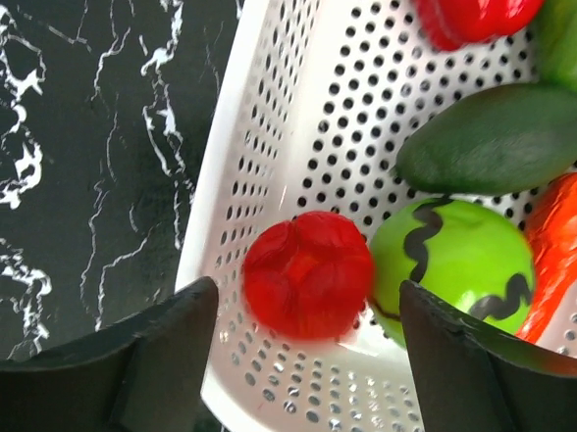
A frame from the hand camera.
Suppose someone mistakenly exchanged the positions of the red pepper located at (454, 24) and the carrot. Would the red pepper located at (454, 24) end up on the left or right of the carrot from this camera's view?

right

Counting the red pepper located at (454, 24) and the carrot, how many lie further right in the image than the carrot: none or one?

none

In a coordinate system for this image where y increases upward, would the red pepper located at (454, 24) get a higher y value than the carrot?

yes

